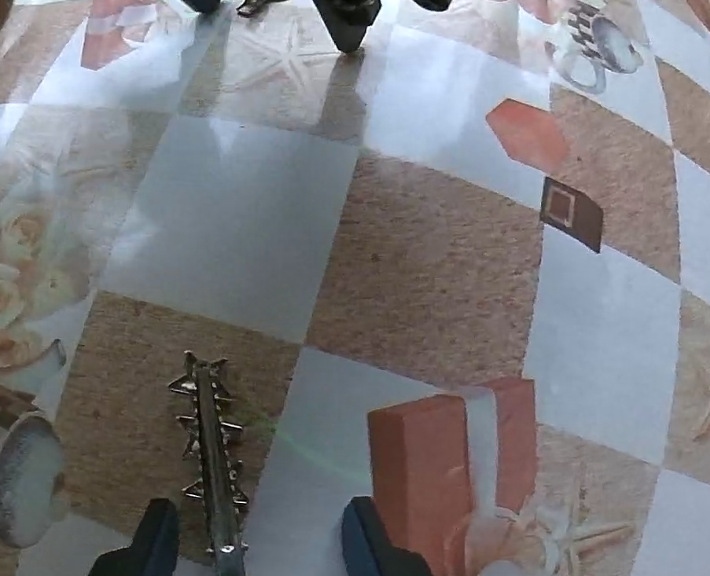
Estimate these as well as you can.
Looking at this photo, what's the depth of the silver spiked hair clip @ (214, 467) (millimeters)? Tell me briefly.
112 mm, roughly.

I need the actual distance from the silver spiked hair clip @ (214, 467) to pixel (624, 527), not the on-screen one. (in millimeters) Tell me briefly.
roughly 131 mm

I want to know how far pixel (564, 241) is from the camera. (in millimeters) Answer in a sentence.
That's 152 mm.

Distance between pixel (110, 67) and pixel (396, 197) please
(in millimeters) Tell me briefly.
approx 119 mm

please estimate depth for pixel (110, 67)
(in millimeters) Tell me briefly.
157 mm, roughly.

When you look at this photo, can you tell me which of the two, pixel (71, 544) or pixel (396, 197), is positioned farther away from the camera that took it? Tell me briefly.
pixel (396, 197)

